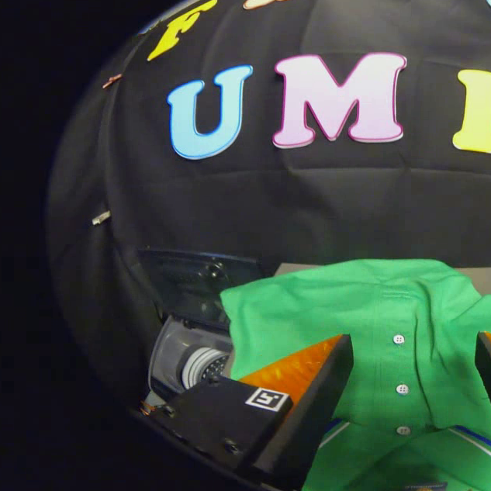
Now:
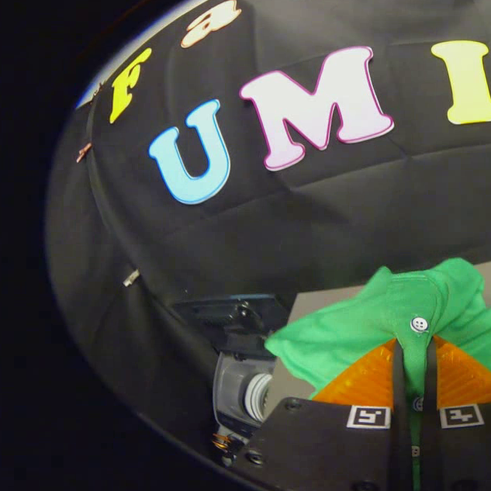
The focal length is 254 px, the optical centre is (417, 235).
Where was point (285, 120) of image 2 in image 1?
[307, 103]
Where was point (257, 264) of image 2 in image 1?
[230, 236]
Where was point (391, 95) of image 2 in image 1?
[409, 106]
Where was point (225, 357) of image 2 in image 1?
[173, 322]
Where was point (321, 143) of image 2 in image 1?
[332, 134]
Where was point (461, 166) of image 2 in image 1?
[451, 187]
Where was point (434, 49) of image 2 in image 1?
[461, 74]
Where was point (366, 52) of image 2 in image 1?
[401, 61]
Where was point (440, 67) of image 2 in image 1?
[461, 92]
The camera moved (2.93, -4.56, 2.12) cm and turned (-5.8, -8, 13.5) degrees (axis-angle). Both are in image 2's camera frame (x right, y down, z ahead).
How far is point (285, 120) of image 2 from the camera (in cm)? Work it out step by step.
Match in image 1: (307, 103)
Lens distortion: too large to triangulate
Depth by eye ≈ 52.9 cm
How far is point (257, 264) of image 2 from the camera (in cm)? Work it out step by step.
Match in image 1: (230, 236)
Lens distortion: too large to triangulate
Depth by eye ≈ 71.5 cm
